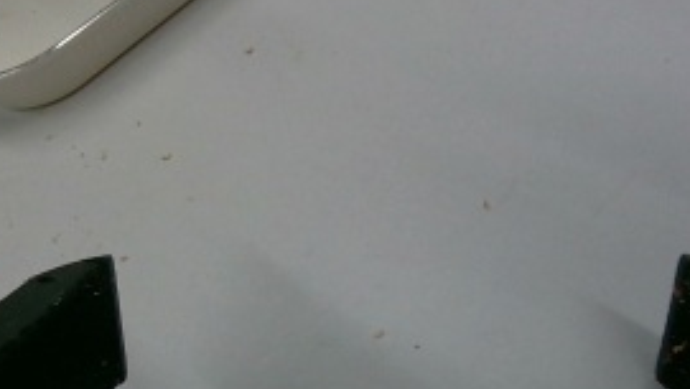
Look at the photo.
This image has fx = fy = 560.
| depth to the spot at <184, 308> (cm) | 12.3 |
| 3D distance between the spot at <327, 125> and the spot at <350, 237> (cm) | 3.7 |
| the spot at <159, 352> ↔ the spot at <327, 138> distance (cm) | 6.7 |
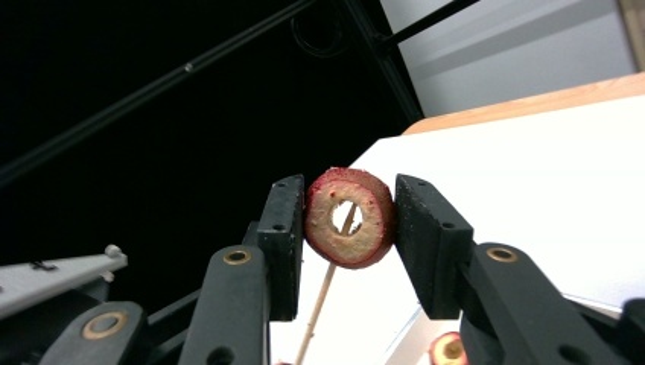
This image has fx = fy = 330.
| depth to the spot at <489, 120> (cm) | 46.2 |
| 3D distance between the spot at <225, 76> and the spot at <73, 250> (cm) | 73.7 |
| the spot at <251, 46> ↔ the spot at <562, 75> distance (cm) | 124.6 |
